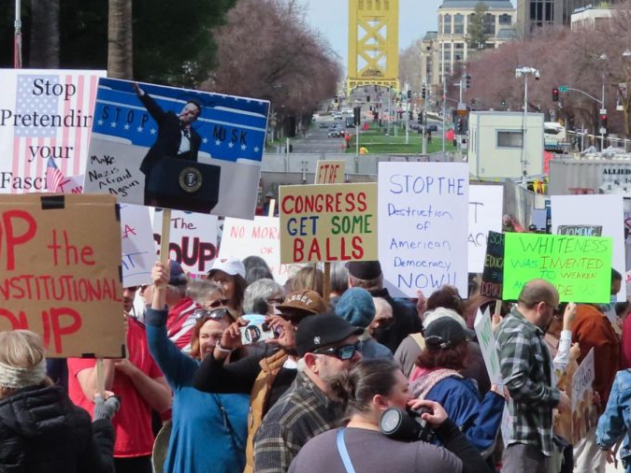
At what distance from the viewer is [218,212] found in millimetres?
7739

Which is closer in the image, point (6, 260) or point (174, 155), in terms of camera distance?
point (6, 260)

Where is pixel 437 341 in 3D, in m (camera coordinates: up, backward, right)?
(-0.45, -6.63, 0.52)

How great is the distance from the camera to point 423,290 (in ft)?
39.9

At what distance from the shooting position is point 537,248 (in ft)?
37.5

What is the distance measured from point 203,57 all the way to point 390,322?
106ft

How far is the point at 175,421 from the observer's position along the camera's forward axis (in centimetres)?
635

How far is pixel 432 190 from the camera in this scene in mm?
12213

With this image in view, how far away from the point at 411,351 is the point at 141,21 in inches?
1140

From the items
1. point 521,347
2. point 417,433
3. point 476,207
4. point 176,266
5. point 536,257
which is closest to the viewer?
point 417,433

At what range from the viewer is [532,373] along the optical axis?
7.60 m

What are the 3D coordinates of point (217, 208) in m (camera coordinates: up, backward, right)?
(0.14, -7.79, -0.49)

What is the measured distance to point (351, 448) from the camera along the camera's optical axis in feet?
15.1

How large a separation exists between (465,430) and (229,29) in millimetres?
61413

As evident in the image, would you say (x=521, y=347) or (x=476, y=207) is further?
(x=476, y=207)

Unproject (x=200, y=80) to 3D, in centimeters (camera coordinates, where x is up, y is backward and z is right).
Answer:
(441, -4391, -326)

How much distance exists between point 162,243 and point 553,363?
311cm

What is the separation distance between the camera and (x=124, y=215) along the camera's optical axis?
9.84 m

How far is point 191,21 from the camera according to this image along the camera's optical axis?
37382 millimetres

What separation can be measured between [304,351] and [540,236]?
618cm

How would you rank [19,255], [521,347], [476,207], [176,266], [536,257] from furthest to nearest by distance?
1. [476,207]
2. [536,257]
3. [176,266]
4. [521,347]
5. [19,255]

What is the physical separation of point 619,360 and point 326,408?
529 cm

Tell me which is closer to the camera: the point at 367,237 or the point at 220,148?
the point at 220,148
